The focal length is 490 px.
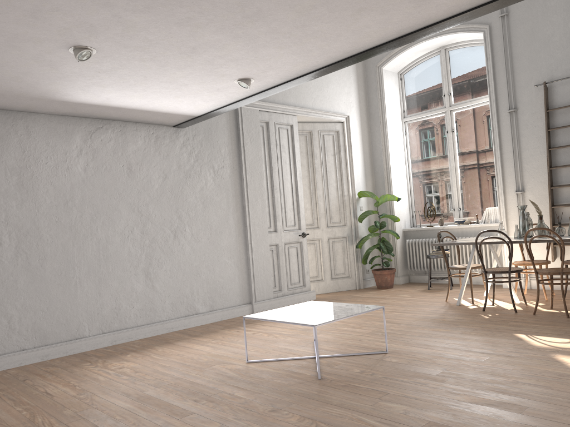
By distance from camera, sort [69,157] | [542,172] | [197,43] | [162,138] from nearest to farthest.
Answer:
[197,43] < [69,157] < [162,138] < [542,172]

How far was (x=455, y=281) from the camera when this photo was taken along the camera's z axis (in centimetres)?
797

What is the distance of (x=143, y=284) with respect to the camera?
221 inches

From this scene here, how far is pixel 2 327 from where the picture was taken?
4630 mm

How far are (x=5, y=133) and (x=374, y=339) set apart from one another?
4044mm

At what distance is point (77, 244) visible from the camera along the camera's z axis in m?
5.15

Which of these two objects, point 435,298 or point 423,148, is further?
point 423,148

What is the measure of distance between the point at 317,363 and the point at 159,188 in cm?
318

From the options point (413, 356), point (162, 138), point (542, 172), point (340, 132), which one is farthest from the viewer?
point (340, 132)

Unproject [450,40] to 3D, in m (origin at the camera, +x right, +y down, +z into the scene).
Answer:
(2.66, -2.84, 7.92)

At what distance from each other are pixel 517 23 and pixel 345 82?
107 inches

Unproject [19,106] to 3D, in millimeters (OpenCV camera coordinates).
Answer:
(-2521, -1057, 4682)

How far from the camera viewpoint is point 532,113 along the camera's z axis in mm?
6774

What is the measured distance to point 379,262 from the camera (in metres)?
8.68

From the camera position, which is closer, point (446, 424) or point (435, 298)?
point (446, 424)

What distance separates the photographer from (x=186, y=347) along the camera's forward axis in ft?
16.1

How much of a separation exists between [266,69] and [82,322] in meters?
3.20

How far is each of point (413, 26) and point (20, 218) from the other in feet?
13.0

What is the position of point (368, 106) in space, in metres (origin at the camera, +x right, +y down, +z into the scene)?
(1.48, -1.98, 8.78)

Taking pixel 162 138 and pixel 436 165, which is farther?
pixel 436 165

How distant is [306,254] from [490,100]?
11.5 feet

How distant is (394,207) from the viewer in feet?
27.8

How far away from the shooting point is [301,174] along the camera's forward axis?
801cm
